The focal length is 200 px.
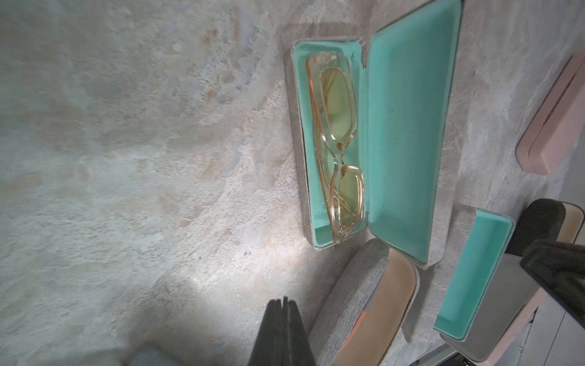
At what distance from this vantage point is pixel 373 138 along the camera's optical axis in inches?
7.23

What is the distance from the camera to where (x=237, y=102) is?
153 millimetres

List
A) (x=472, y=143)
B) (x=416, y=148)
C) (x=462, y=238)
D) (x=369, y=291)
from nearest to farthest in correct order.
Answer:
(x=416, y=148)
(x=369, y=291)
(x=462, y=238)
(x=472, y=143)

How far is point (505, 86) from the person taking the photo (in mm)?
258

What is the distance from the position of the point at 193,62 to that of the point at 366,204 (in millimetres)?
187

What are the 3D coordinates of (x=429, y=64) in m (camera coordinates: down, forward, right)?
(-0.075, 0.130, 0.092)

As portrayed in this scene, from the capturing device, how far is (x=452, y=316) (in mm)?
275

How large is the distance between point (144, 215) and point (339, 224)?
0.163 m

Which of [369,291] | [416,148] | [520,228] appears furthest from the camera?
[520,228]

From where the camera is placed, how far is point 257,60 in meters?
0.151

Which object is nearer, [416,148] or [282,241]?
[416,148]

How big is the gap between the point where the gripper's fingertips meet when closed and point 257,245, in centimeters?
9.6

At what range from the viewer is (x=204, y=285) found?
179 mm

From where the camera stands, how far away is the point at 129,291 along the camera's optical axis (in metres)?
0.158

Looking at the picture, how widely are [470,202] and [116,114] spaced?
41.6cm

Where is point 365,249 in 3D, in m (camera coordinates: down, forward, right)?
(0.056, 0.206, 0.081)

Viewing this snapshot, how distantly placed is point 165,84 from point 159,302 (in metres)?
0.157

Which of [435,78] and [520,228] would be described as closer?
[435,78]

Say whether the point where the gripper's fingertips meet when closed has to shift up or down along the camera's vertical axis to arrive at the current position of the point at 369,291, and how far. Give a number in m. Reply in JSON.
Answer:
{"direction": "down", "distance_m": 0.033}

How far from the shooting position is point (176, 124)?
5.62 inches

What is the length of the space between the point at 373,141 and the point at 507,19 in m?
0.224

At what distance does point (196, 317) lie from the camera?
0.183 metres

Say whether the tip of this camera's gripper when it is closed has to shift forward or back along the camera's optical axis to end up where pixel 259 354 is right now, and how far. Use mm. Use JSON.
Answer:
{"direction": "back", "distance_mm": 33}

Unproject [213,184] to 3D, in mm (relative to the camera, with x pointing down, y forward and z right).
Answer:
(-4, 161, -57)

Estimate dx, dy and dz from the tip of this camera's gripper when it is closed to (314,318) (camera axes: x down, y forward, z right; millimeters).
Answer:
(89, 143, 35)

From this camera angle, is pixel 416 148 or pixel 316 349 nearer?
pixel 416 148

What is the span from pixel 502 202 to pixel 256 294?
0.409 m
